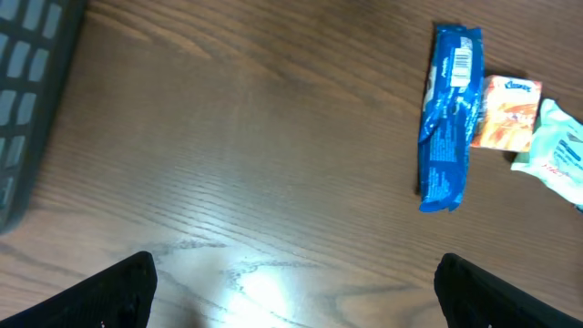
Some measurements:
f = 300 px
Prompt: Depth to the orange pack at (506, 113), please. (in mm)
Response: The orange pack at (506, 113) sits about 298 millimeters away.

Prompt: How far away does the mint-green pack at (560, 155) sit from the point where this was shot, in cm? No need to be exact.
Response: I'd say 31 centimeters.

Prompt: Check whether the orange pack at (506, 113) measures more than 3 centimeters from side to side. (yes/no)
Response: Yes.

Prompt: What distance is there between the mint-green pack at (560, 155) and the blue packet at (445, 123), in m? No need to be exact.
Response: It's about 0.13 meters.

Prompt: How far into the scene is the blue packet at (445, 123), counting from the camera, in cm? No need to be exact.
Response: Around 30 centimeters.

